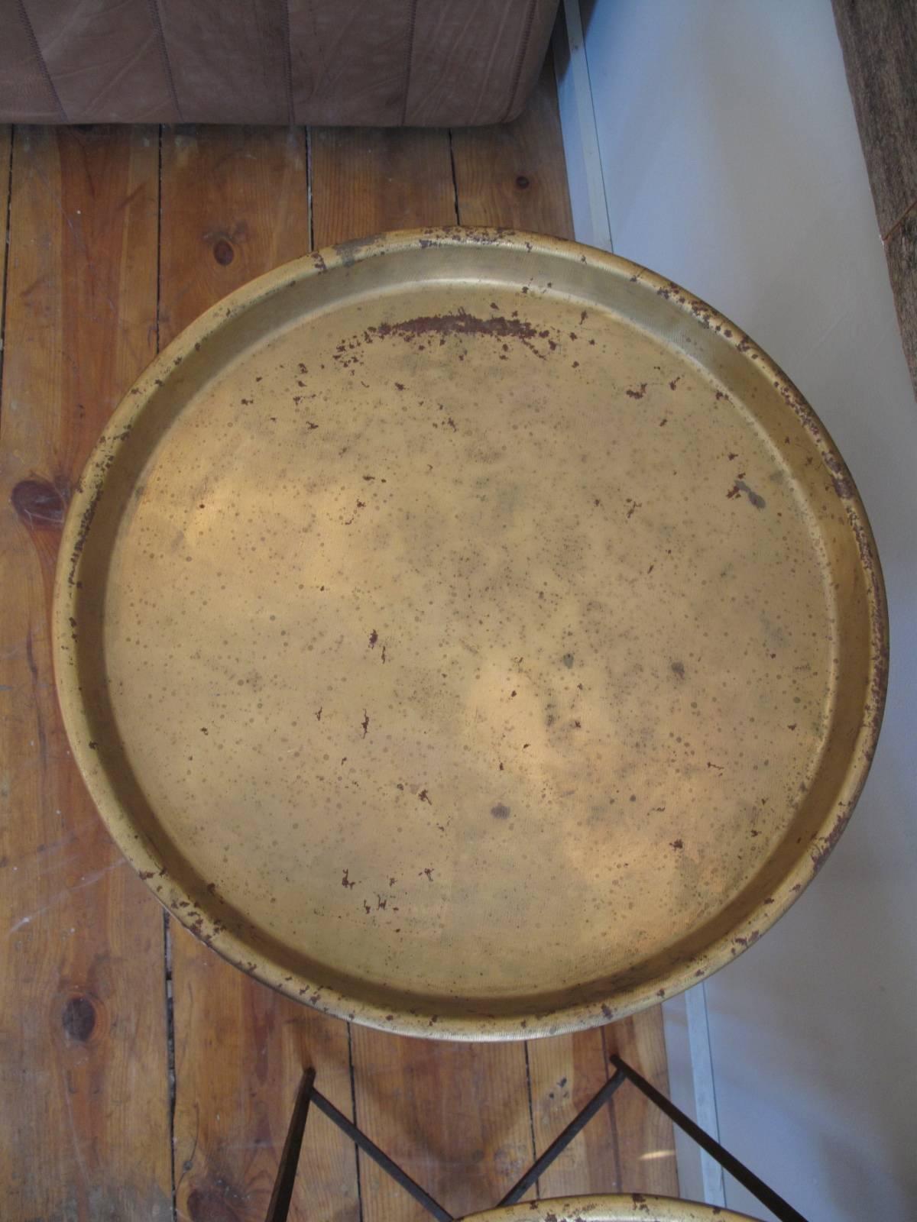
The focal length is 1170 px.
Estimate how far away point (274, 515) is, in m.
0.63
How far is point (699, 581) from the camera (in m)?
0.64
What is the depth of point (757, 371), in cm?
64.3
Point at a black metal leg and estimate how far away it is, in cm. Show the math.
Position in the image: (564, 1139)
Edges: (505, 1204), (623, 1073)
Apparent span = sqrt((623 - 505)**2 + (1204 - 1073)**2) = 176 px
Physical span ~ 13.3 cm
Distance = focal length * physical span / apparent span = 1170 * 13.3 / 176 = 88.4 cm
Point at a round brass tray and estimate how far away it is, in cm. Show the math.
Position in the image: (470, 633)
Edges: (85, 480), (855, 786)
Apparent span = sqrt((855 - 85)**2 + (786 - 480)**2) = 829 px
Physical span ~ 44.6 cm
Distance = focal length * physical span / apparent span = 1170 * 44.6 / 829 = 62.9 cm
